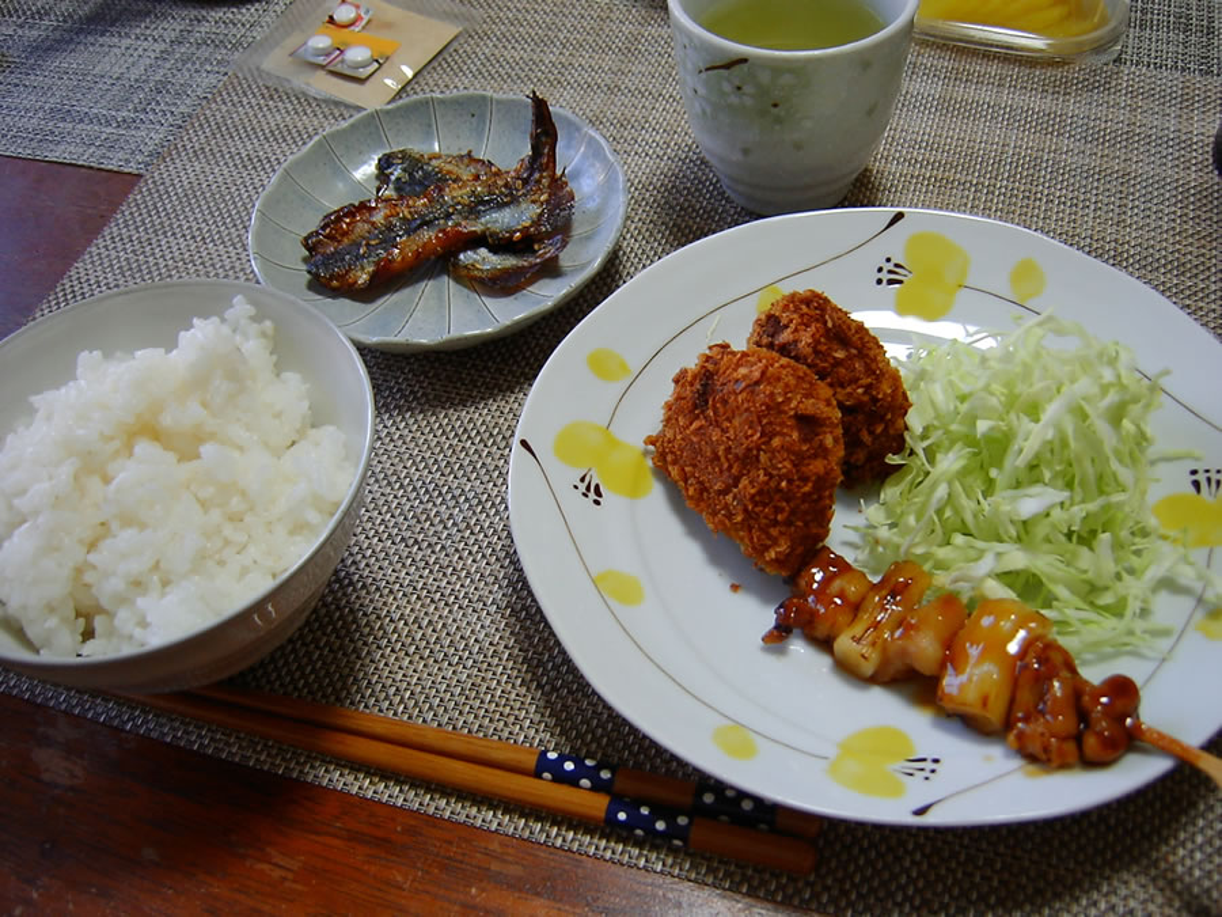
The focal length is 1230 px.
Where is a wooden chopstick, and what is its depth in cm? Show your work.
Location: (497, 781)
Edge pixels: (133, 700), (812, 863)
Apparent span = √((812 − 133)² + (863 − 700)²) = 698 px
Actual span ≈ 19.7 cm
Depth = focal length × actual span / apparent span = 1230 × 19.7 / 698 = 34.7 cm
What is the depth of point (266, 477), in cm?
36.5
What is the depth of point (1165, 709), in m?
0.320
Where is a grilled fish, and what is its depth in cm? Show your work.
Location: (448, 219)
Edge pixels: (307, 262), (565, 181)
Apparent span = √((565 − 307)² + (262 − 181)²) = 270 px
Actual span ≈ 10.5 cm
Depth = focal length × actual span / apparent span = 1230 × 10.5 / 270 = 47.8 cm
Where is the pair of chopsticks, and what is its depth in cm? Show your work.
Location: (517, 773)
Edge pixels: (126, 697), (811, 844)
Apparent span = √((811 − 126)² + (844 − 697)²) = 701 px
Actual span ≈ 19.8 cm
Depth = focal length × actual span / apparent span = 1230 × 19.8 / 701 = 34.7 cm
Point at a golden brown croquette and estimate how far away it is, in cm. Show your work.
Location: (754, 453)
Edge pixels: (708, 349), (803, 561)
Apparent span = √((803 − 708)² + (561 − 349)²) = 232 px
Actual span ≈ 6.9 cm
Depth = focal length × actual span / apparent span = 1230 × 6.9 / 232 = 36.6 cm
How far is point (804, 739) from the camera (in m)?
0.330
